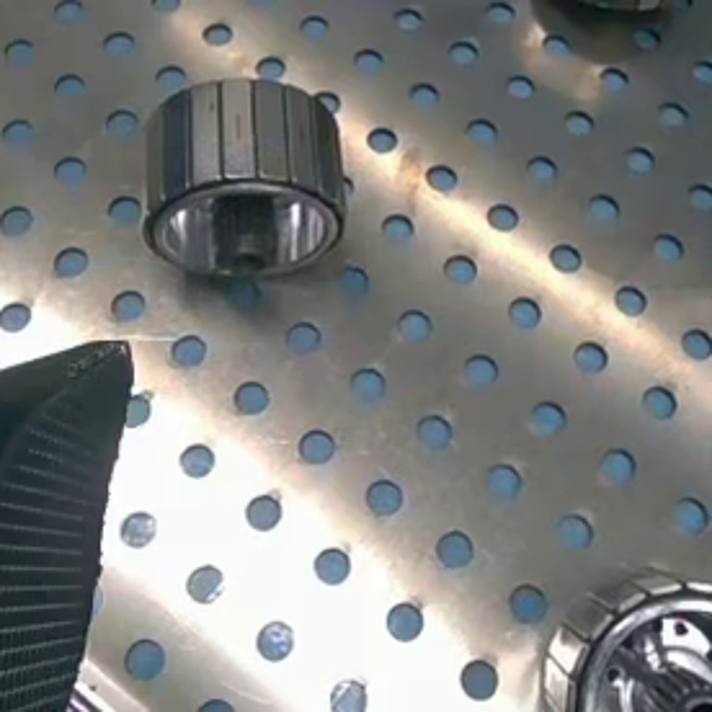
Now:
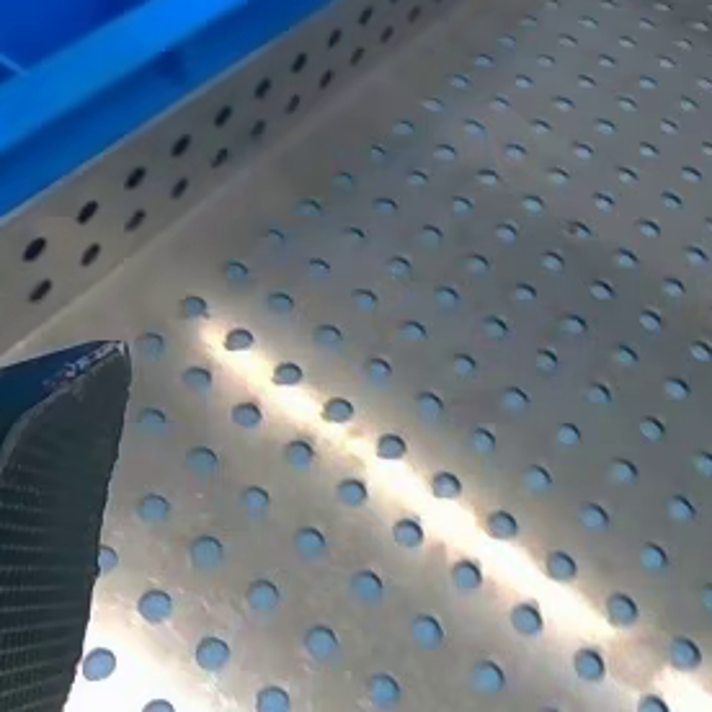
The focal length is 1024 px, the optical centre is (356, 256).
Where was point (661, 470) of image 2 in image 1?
[655, 79]
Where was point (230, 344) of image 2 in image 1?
out of view
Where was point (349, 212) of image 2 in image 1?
out of view
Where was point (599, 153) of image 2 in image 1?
out of view
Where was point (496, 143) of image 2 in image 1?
out of view
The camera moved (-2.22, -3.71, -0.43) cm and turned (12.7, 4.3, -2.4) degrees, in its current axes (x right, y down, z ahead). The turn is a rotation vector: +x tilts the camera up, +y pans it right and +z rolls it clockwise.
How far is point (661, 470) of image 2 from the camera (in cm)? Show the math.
Same point in image 1: (655, 79)
Lens distortion: small
Without the rotation = (655, 79) rotated by (-12.7, -4.3, 2.4) degrees = (572, 320)
Disparity in y = 320 − 470 = -150 px
Pixels from centre = 320 − 256 = 64 px
Depth = (focal length × move down − pixels from centre × move ahead) ÷ disparity = (1024 × (-3.71) − 64 × (-0.43)) ÷ (-150) = (-3799.04 − (-27.52)) ÷ (-150) = -3771.52 ÷ (-150) = 25.1 cm
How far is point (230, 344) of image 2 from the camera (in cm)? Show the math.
Same point in image 1: out of view, so can't triangulate
Depth ≈ 24.9 cm
